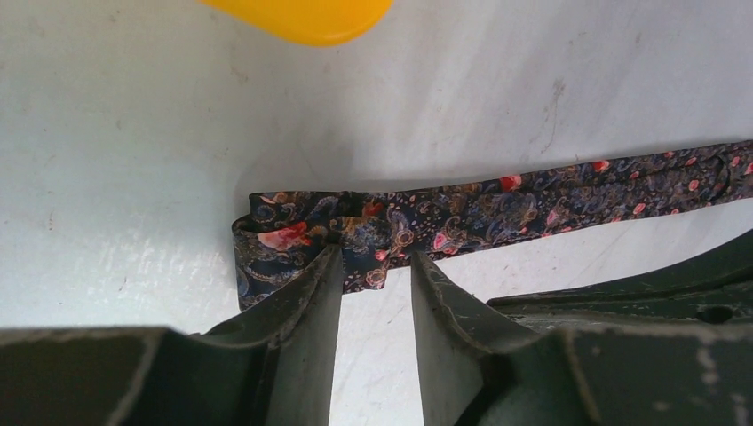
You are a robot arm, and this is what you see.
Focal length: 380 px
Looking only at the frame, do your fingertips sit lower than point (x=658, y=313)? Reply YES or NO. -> NO
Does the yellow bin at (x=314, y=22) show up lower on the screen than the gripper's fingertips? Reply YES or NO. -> NO
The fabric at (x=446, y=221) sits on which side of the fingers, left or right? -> right
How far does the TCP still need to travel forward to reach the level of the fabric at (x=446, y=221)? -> approximately 3.8 centimeters
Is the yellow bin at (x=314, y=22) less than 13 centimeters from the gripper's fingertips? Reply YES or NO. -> YES
